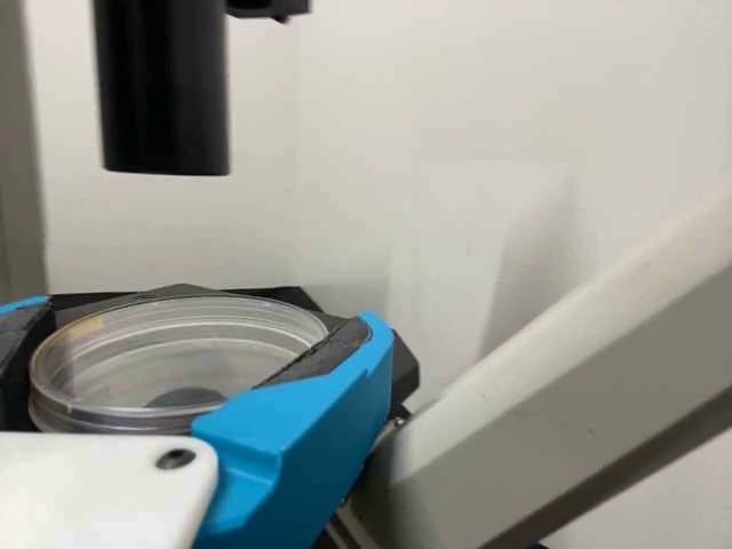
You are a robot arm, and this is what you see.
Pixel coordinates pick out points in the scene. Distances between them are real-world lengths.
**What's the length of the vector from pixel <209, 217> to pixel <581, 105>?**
approximately 58.1 centimeters

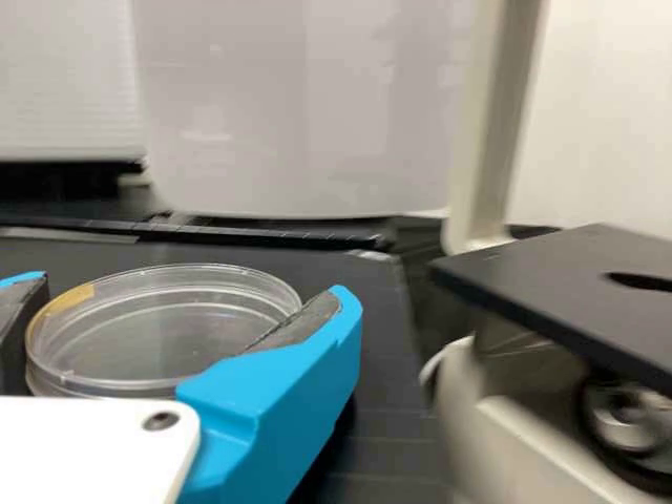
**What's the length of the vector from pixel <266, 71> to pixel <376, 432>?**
approximately 29.7 centimeters

